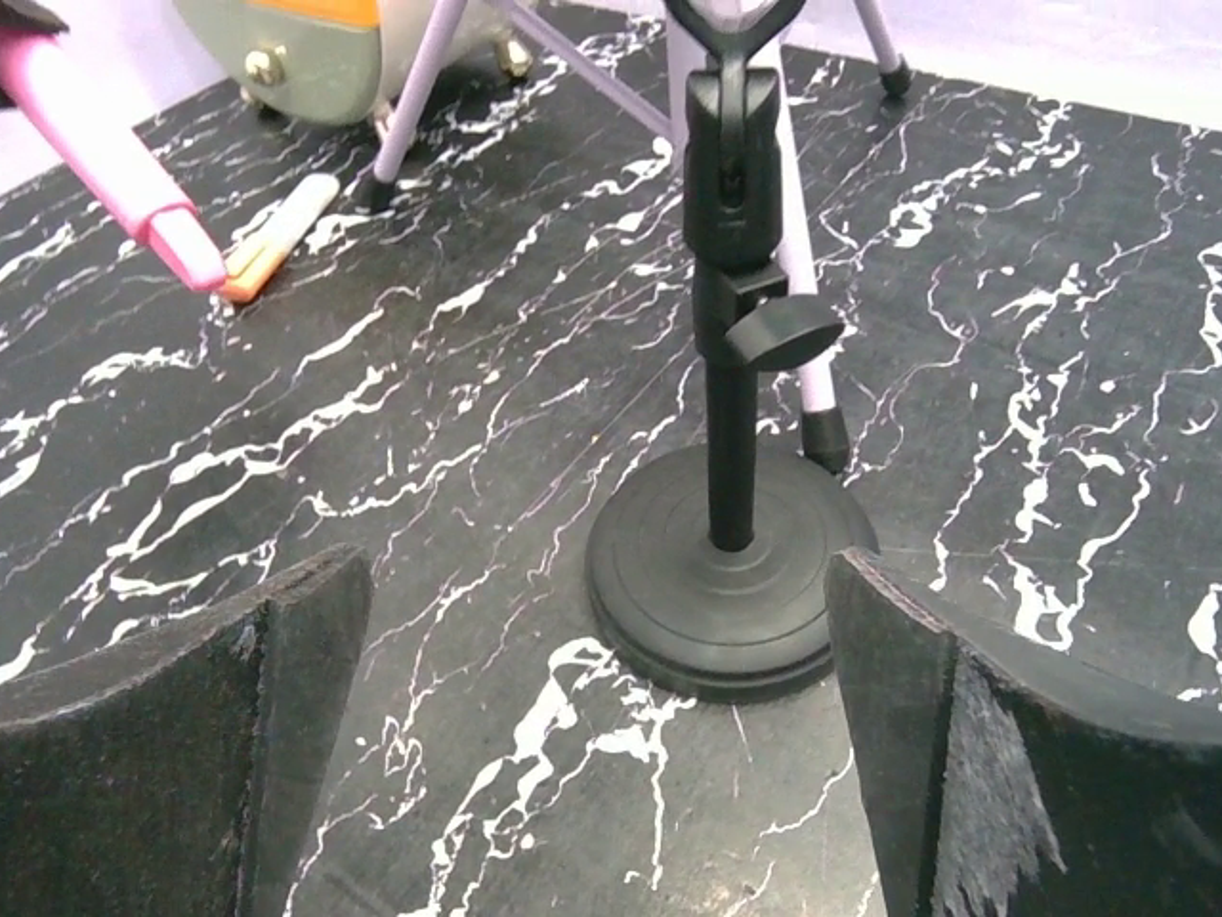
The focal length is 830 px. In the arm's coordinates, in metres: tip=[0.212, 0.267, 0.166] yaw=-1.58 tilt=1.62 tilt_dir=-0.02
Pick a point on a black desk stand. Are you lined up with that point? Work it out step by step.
Black desk stand: at (722, 526)
Spot straight below the gripper: (663, 849)
Offset right in the picture ≈ 0.029 m
Offset up in the picture ≈ 0.096 m
Picture right, in the arm's axes = (cos(yaw), sin(yaw)) = (cos(-1.58), sin(-1.58)) = (-0.009, -1.000)
Picture up, in the arm's axes = (-sin(yaw), cos(yaw)) = (1.000, -0.009)
Move = offset right · picture right + offset up · picture up = 0.029 · (-0.009, -1.000) + 0.096 · (1.000, -0.009) = (0.096, -0.030) m
New position = tip + move = (0.212, 0.267) + (0.096, -0.030) = (0.308, 0.237) m
Distance to move = √(0.096² + (-0.030)²) = 0.101 m
Lined up (within 0.02 m)? 0.101 ≥ 0.02, so no
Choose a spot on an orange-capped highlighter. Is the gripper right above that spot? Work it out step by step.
Orange-capped highlighter: at (268, 247)
Spot straight below the gripper: (663, 849)
Offset right in the picture ≈ -0.216 m
Offset up in the picture ≈ 0.337 m
Picture right, in the arm's axes = (cos(yaw), sin(yaw)) = (cos(-1.58), sin(-1.58)) = (-0.009, -1.000)
Picture up, in the arm's axes = (-sin(yaw), cos(yaw)) = (1.000, -0.009)
Move = offset right · picture right + offset up · picture up = -0.216 · (-0.009, -1.000) + 0.337 · (1.000, -0.009) = (0.339, 0.213) m
New position = tip + move = (0.212, 0.267) + (0.339, 0.213) = (0.551, 0.480) m
Distance to move = √(0.339² + 0.213²) = 0.400 m
Lined up (within 0.02 m)? 0.400 ≥ 0.02, so no
